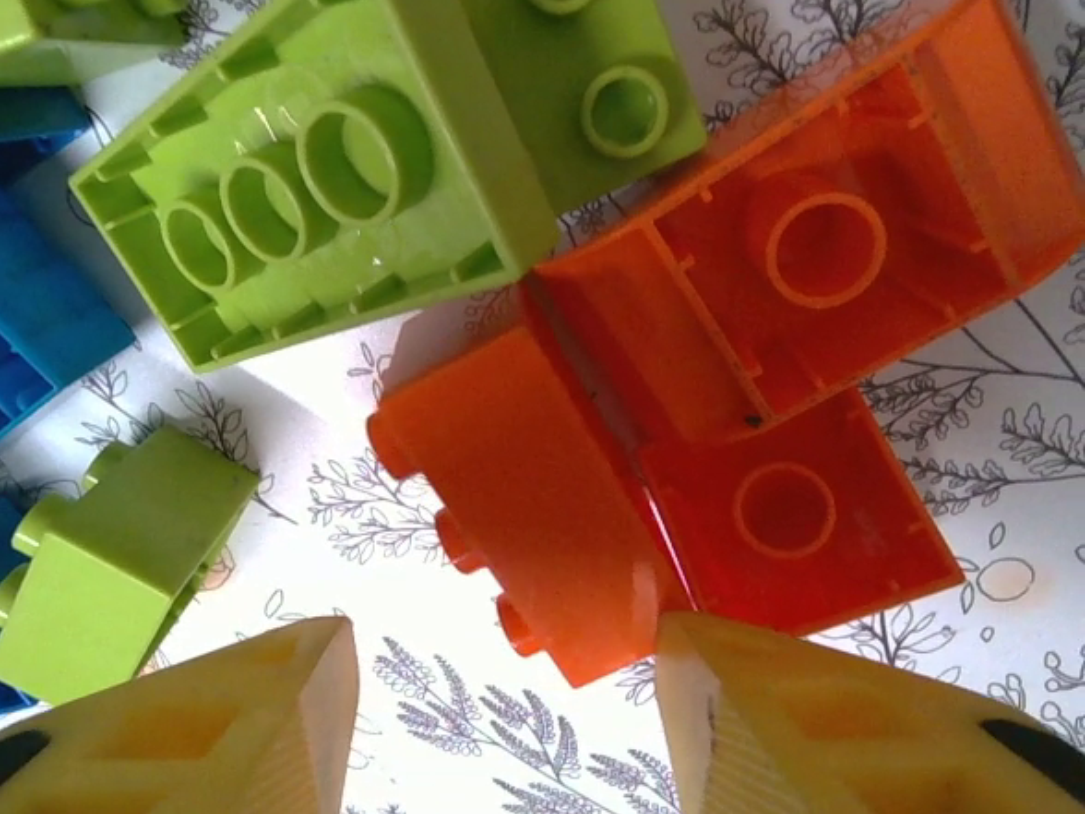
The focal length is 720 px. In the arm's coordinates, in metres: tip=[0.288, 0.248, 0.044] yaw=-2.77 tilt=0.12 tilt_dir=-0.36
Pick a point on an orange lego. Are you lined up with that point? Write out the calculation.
Orange lego: at (894, 196)
Where the gripper would land: (510, 636)
Offset right in the picture: about 0.045 m
Offset up in the picture: about 0.055 m
Picture right, in the arm's axes = (cos(yaw), sin(yaw)) = (cos(-2.77), sin(-2.77)) = (-0.932, -0.363)
Picture up, in the arm's axes = (-sin(yaw), cos(yaw)) = (0.363, -0.932)
Move = offset right * picture right + offset up * picture up = 0.045 * (-0.932, -0.363) + 0.055 * (0.363, -0.932) = (-0.022, -0.068) m
Goal = tip + move = (0.288, 0.248) + (-0.022, -0.068) = (0.266, 0.180) m
Length of the move = sqrt((-0.022)^2 + (-0.068)^2) = 0.071 m
Lined up (within 0.02 m)? 0.071 >= 0.02, so no
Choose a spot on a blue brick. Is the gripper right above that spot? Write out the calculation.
Blue brick: at (8, 325)
Where the gripper would land: (510, 636)
Offset right in the picture: about -0.065 m
Offset up in the picture: about 0.040 m
Picture right, in the arm's axes = (cos(yaw), sin(yaw)) = (cos(-2.77), sin(-2.77)) = (-0.932, -0.363)
Picture up, in the arm's axes = (-sin(yaw), cos(yaw)) = (0.363, -0.932)
Move = offset right * picture right + offset up * picture up = -0.065 * (-0.932, -0.363) + 0.040 * (0.363, -0.932) = (0.075, -0.014) m
Goal = tip + move = (0.288, 0.248) + (0.075, -0.014) = (0.363, 0.234) m
Length of the move = sqrt(0.075^2 + (-0.014)^2) = 0.076 m
Lined up (within 0.02 m)? 0.076 >= 0.02, so no
